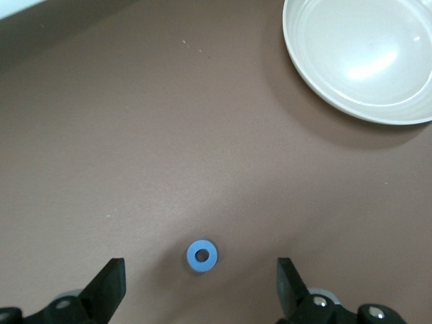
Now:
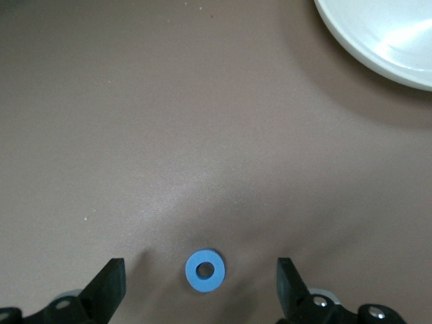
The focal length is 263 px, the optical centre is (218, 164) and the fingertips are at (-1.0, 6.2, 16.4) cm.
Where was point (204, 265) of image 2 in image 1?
[201, 252]
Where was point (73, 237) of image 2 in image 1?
[98, 230]
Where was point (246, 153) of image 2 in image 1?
[234, 166]
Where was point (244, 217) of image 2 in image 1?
[232, 216]
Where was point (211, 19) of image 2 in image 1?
[208, 60]
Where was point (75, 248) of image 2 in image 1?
[99, 238]
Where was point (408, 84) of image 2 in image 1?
[355, 116]
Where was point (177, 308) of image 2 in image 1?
[180, 284]
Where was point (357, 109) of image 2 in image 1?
[320, 132]
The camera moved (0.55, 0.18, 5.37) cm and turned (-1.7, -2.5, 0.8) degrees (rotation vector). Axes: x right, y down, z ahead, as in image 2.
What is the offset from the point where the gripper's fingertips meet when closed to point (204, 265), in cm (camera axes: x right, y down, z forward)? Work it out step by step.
Same point in image 1: (201, 252)
Lens distortion: small
Without the rotation = (201, 252) rotated by (1.7, 2.5, -0.8) degrees = (214, 243)
Disparity in y = 243 - 265 = -22 px
Pixels from centre = 243 - 164 = 79 px
Depth = (focal length × move down - pixels from centre × move ahead) / disparity = (263 × 0.18 - 79 × 5.37) / (-22) = (47.34 - 424.23) / (-22) = -376.89 / (-22) = 17.1 cm
Right of the camera = (x - centre x) × depth / focal length = (204 - 218) × 17.1 / 263 = -0.9 cm
Down from the camera = (y - centre y) × depth / focal length = (265 - 164) × 17.1 / 263 = 6.6 cm
From the fingertips = (right, down, depth) - fingertips = (-0.9, 6.6, 17.1) - (-1.0, 6.2, 16.4) = (0.1, 0.4, 0.7) cm
If I closed now, would that point be between the fingertips? maybe
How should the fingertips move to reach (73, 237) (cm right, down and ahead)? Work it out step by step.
Same point in image 1: (98, 230)
Lens distortion: small
Without the rotation = (98, 230) rotated by (1.7, 2.5, -0.8) degrees = (113, 222)
Disparity in x = 113 - 73 = 40 px
Pixels from centre = 113 - 218 = -105 px
Depth = (focal length × move right - pixels from centre × move ahead) / disparity = (263 × 0.55 - (-105) × 5.37) / 40 = (144.65 - (-563.85)) / 40 = 708.5 / 40 = 17.7 cm
Right of the camera = (x - centre x) × depth / focal length = (73 - 218) × 17.7 / 263 = -9.8 cm
Down from the camera = (y - centre y) × depth / focal length = (237 - 164) × 17.7 / 263 = 4.9 cm
From the fingertips = (right, down, depth) - fingertips = (-9.8, 4.9, 17.7) - (-1.0, 6.2, 16.4) = (-8.8, -1.3, 1.3) cm
If I closed now, would that point be between the fingertips? no
